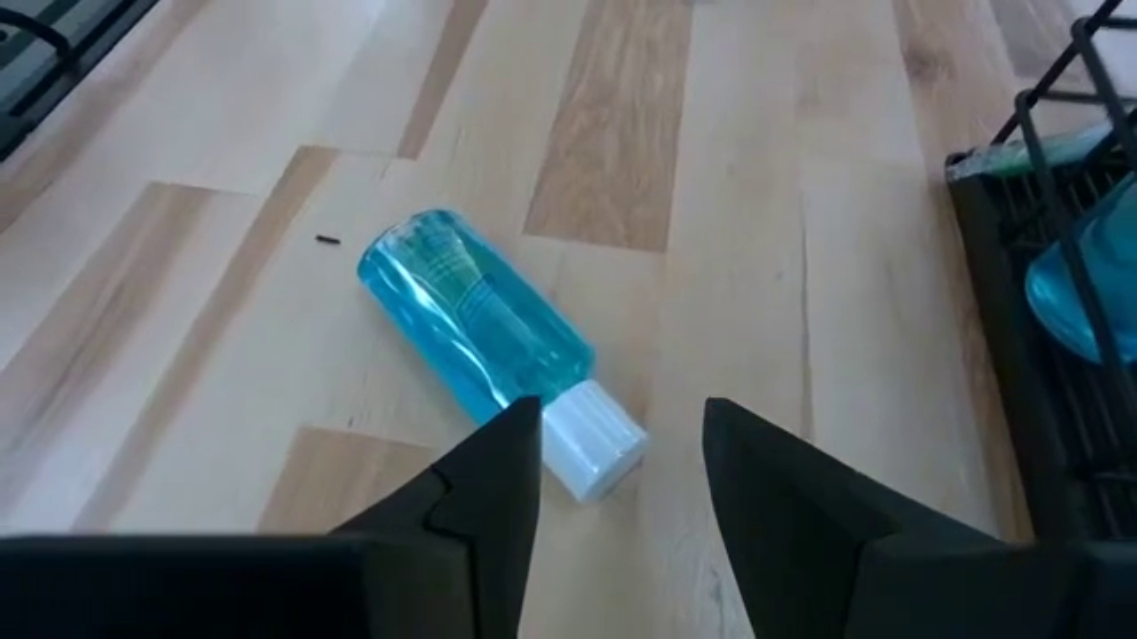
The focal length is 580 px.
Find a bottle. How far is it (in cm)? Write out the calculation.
Position in the image: (507, 352)
Edge pixels: (456, 400), (549, 307)
Apparent size = sqrt((549 - 456)^2 + (400 - 307)^2) = 132 px
Real size: about 3.3 cm
Distance from the camera = focal length * real size / apparent size = 580 * 3.3 / 132 = 14.5 cm
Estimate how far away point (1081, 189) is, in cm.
15.3
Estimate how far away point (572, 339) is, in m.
0.144
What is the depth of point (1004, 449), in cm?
14.8
